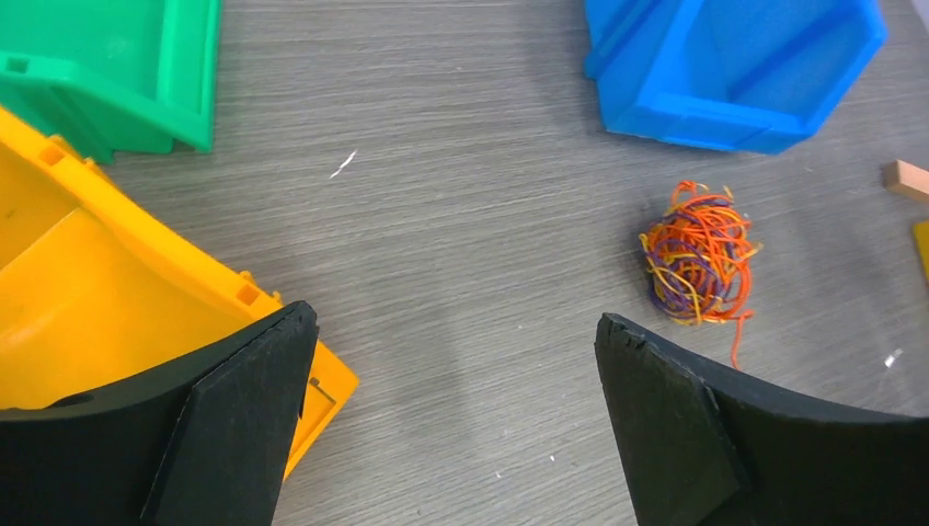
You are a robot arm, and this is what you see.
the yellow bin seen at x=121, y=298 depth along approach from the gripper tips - 0.056 m
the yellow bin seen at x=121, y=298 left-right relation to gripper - left
